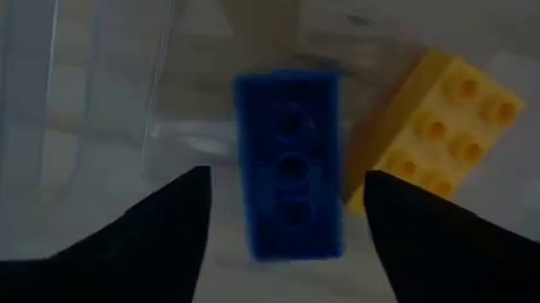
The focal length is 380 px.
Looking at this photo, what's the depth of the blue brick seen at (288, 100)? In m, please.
Approximately 0.126 metres
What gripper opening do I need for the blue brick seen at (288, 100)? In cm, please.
Approximately 3.3 centimetres
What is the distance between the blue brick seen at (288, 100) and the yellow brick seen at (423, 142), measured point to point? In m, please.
Approximately 0.049 metres
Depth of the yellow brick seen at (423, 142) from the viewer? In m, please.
Approximately 0.131 metres
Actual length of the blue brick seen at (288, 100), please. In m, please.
Approximately 0.068 metres
